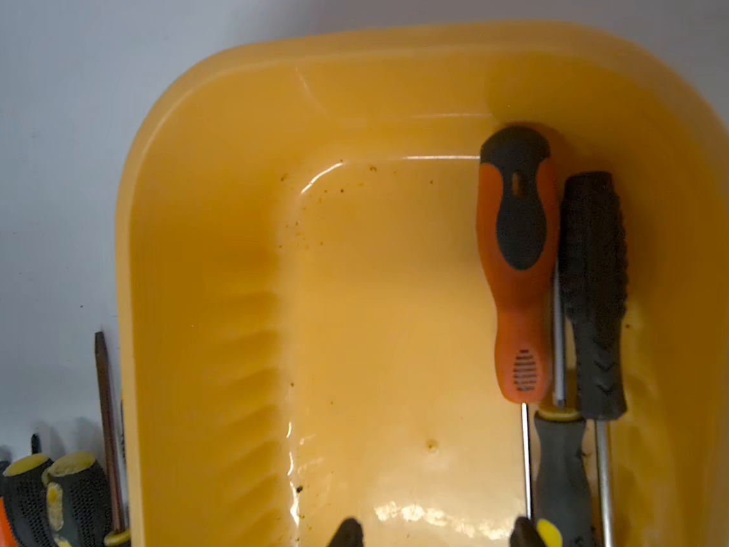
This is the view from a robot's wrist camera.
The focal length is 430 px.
Prompt: Teleop here, how wide is the orange-and-black screwdriver handle near (515,210) so I can set the jaws?
Response: 2.2cm

